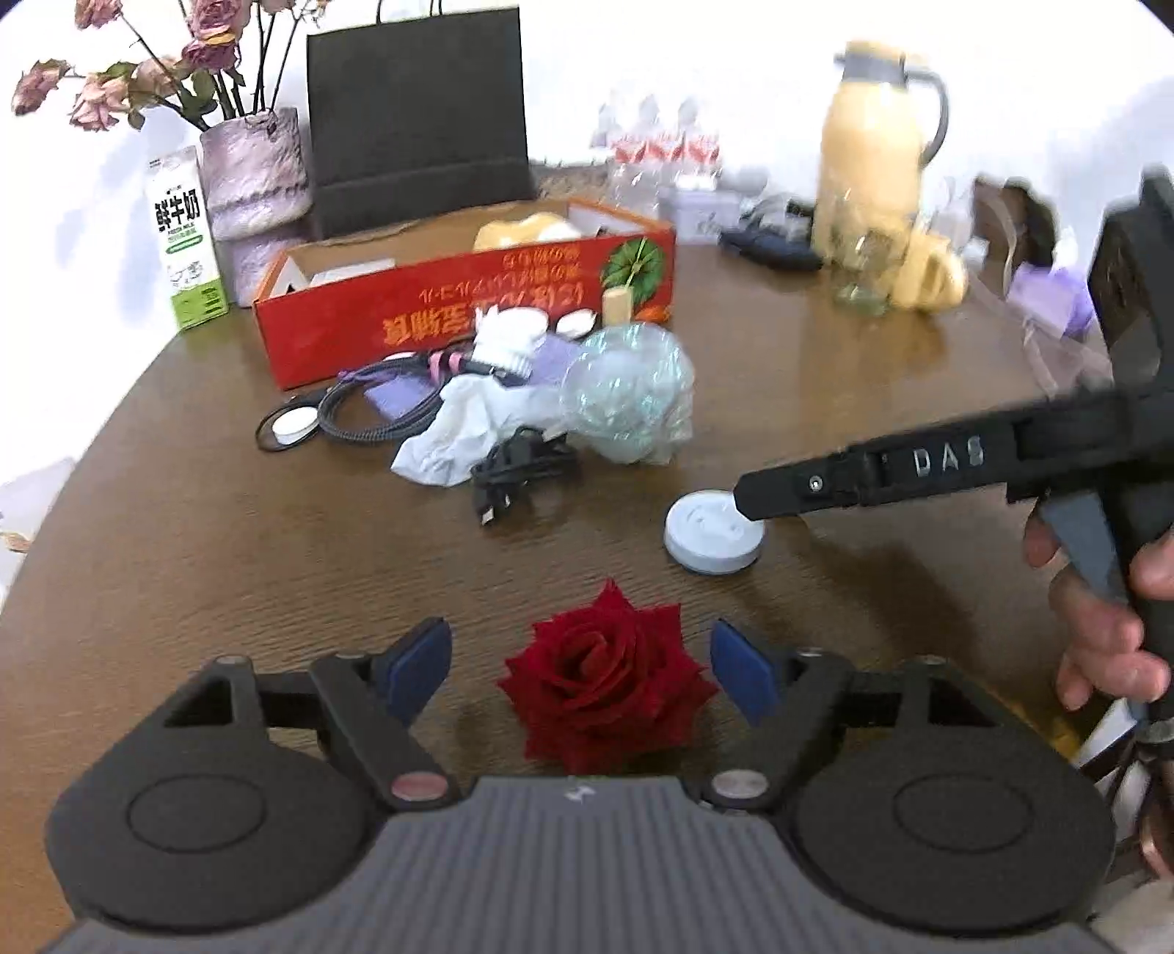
In the real world, how wide is the round white lid at pixel (712, 531)? Measure in mm. Return JSON. -> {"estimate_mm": 42}
depth of the milk carton at pixel (183, 235)
Measure in mm. Return JSON. -> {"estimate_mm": 475}
Kindly provide the distance between the milk carton at pixel (183, 235) and the yellow jug at pixel (872, 169). Measure in mm. Return JSON. -> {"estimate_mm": 824}
The black paper bag at pixel (417, 118) from the round white lid at pixel (712, 531), distance? Measure in mm. Return JSON. -> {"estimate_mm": 571}
Looking at this photo, what's the depth of the yellow jug at pixel (872, 169)? Measure in mm. Return JSON. -> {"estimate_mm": 496}
